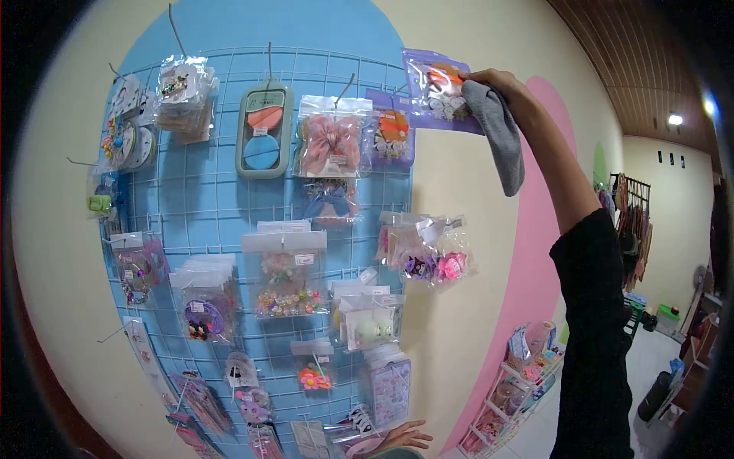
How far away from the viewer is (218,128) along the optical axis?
0.293 metres

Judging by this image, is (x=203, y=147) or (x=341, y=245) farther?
(x=341, y=245)

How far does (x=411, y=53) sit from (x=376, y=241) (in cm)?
33.1

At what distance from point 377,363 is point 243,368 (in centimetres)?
26.2

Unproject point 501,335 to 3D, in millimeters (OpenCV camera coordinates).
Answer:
(522, 385, 762)

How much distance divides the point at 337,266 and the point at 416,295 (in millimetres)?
209

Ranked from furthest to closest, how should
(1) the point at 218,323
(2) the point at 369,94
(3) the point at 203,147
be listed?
(2) the point at 369,94
(3) the point at 203,147
(1) the point at 218,323

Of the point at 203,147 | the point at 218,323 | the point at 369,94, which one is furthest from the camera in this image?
the point at 369,94

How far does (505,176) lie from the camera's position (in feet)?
0.741

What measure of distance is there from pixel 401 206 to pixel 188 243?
401 millimetres

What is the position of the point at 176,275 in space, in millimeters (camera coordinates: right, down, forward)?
(-246, 49, 223)

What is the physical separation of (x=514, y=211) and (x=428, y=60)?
538 millimetres

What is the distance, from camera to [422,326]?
553 millimetres

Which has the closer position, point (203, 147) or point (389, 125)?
point (203, 147)

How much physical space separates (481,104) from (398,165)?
0.234 m

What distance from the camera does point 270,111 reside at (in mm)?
271

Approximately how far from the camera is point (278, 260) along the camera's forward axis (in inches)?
13.11

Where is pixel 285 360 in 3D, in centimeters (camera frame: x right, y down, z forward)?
(-16.9, 25.0, 41.1)

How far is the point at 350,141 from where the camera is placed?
0.290m

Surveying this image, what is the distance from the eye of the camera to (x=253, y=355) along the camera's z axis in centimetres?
39.1

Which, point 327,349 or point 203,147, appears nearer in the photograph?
point 203,147

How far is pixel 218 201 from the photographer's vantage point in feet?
1.056

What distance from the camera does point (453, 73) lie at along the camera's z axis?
0.245m
